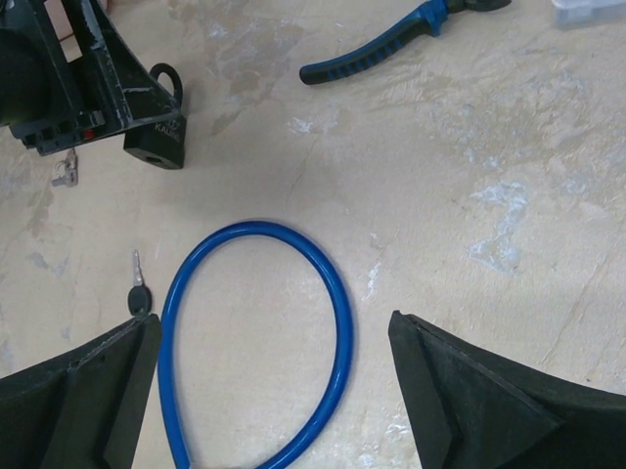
In this image, the depth of the key at column 138, row 293 is roughly 389 mm.
From the viewpoint of this photo, the spot at column 75, row 434 is 82 mm away.
Out of the spot at column 178, row 23 and the spot at column 402, row 264, closest to the camera is the spot at column 402, row 264.
